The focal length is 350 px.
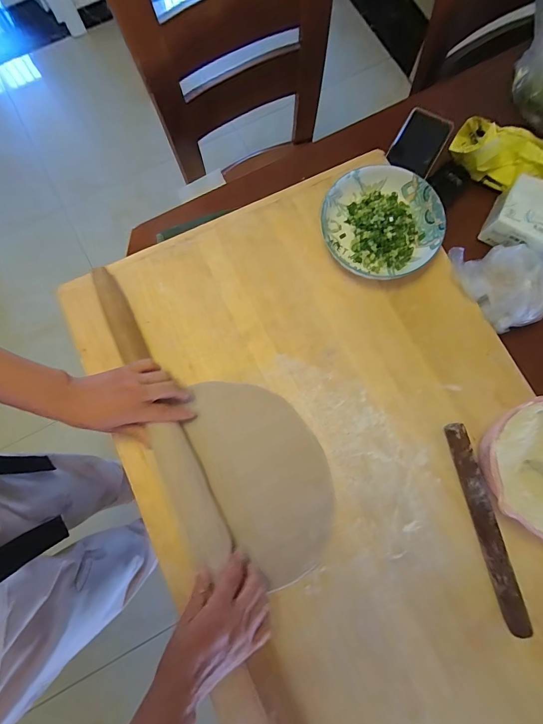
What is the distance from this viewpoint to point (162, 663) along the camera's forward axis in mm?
349

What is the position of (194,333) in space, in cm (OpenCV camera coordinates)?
(-11.2, -4.2, 50.4)

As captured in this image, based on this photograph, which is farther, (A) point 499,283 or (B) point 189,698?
(A) point 499,283

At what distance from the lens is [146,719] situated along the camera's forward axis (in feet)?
1.061

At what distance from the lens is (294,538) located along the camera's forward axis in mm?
438

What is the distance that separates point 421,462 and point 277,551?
222mm

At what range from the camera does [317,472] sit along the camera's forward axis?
46.1cm

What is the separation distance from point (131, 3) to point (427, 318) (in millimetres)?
694

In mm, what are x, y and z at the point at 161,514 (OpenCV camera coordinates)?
(-140, 194, 441)

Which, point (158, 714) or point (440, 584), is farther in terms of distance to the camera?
point (440, 584)

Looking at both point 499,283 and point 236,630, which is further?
point 499,283

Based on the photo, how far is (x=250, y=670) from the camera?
38.8 centimetres

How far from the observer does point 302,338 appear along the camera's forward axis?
19.45 inches

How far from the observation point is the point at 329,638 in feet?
1.353

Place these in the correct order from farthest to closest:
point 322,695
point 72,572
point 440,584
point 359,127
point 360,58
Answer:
point 360,58 > point 359,127 > point 72,572 > point 440,584 > point 322,695

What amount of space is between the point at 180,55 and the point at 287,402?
695 millimetres

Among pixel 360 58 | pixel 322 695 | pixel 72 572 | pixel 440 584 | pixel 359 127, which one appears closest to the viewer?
pixel 322 695

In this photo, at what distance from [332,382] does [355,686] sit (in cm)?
36.2

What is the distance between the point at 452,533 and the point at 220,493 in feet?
1.006

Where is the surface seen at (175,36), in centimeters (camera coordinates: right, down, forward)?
(-17.5, -59.7, 63.3)

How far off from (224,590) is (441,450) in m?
0.324

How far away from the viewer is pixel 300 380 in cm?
48.9

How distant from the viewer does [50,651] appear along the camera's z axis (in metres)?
0.458
